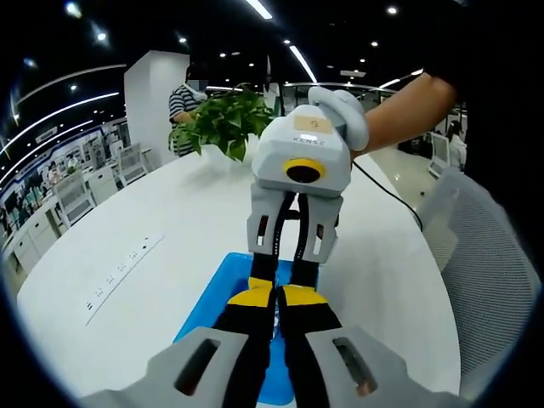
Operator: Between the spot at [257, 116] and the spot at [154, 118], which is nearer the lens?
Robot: The spot at [257, 116]
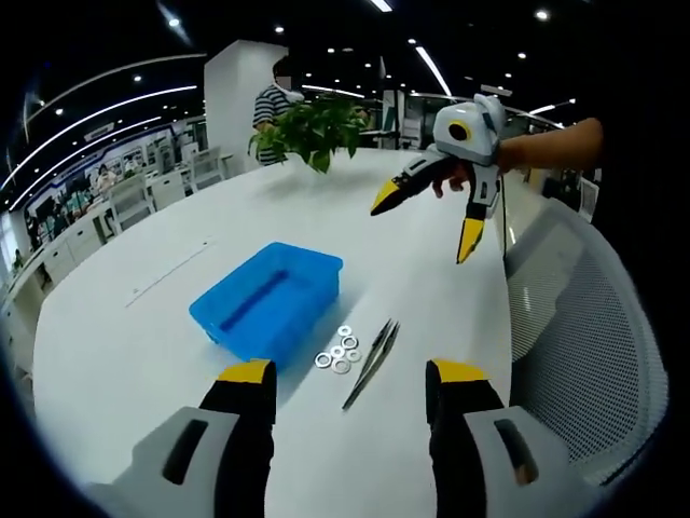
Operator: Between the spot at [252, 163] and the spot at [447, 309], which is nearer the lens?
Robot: The spot at [447, 309]
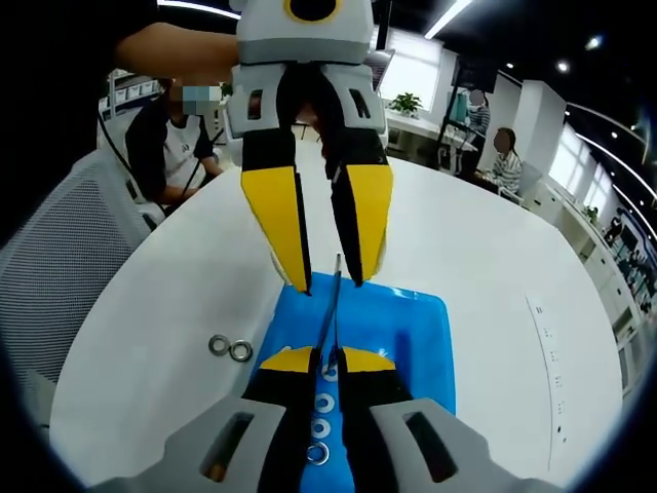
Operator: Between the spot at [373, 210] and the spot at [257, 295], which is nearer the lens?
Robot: The spot at [373, 210]
